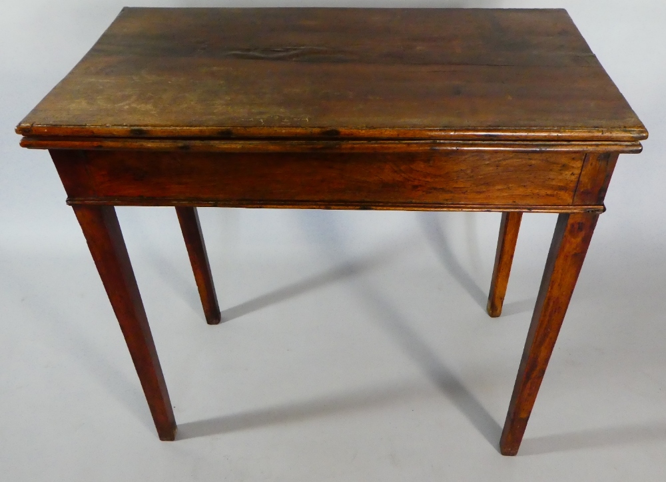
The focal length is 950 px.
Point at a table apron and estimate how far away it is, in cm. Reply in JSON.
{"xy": [342, 178], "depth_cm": 137.2}
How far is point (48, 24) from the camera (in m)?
1.94
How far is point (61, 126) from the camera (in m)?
1.32
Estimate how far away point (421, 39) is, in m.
1.57
